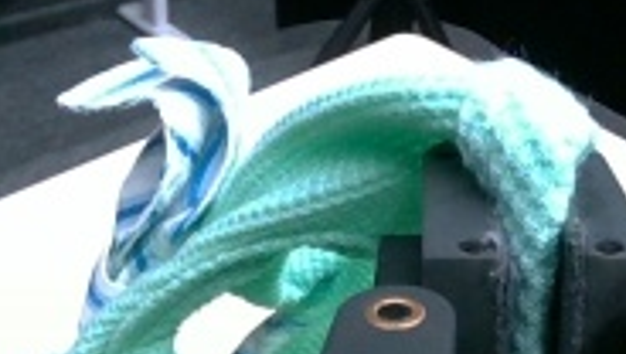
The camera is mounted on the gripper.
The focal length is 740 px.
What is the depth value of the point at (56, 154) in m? Approximately 1.65 m.
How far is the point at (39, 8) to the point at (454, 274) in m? Approximately 2.23 m.
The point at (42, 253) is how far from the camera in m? Approximately 0.49 m.
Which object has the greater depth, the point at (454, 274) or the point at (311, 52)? The point at (311, 52).
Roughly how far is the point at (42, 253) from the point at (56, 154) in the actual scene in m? Approximately 1.22 m.
